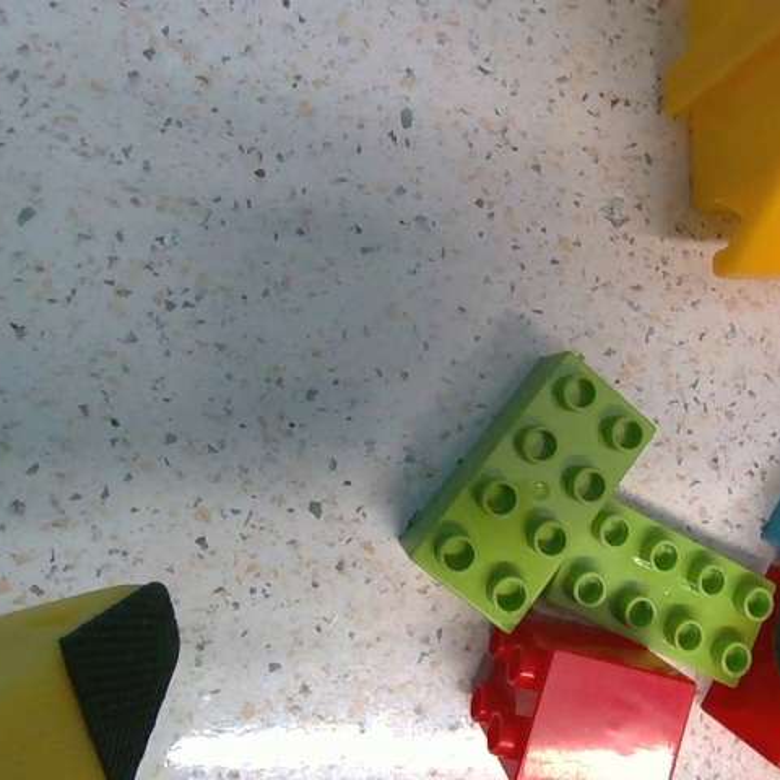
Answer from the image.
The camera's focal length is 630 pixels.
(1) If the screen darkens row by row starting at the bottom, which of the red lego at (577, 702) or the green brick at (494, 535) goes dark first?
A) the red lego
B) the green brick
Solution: A
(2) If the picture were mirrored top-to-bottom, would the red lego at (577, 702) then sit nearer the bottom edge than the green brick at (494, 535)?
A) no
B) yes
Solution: A
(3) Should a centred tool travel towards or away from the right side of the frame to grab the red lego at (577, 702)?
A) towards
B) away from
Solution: A
